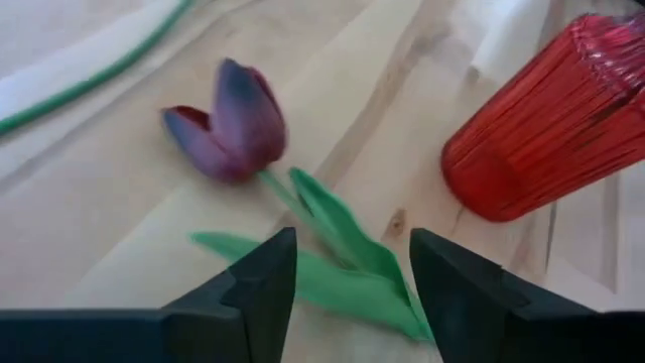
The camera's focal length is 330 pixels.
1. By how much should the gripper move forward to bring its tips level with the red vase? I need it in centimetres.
3.5 cm.
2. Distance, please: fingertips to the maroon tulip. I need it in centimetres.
6.0 cm.
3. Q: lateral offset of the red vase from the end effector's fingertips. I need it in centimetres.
8.4 cm right.
